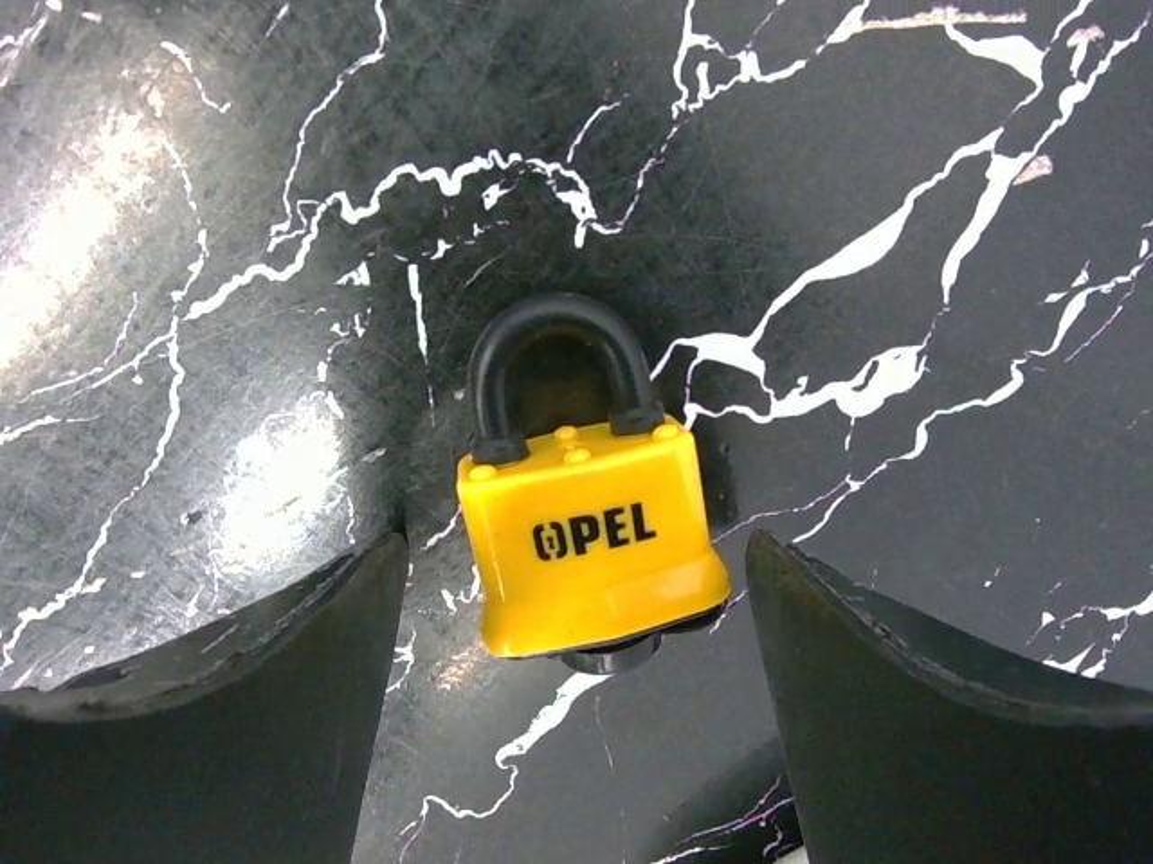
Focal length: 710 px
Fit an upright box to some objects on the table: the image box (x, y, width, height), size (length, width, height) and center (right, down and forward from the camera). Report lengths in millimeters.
1. yellow padlock: [458, 293, 273, 380], [72, 43, 36], [1, 13, 133] mm

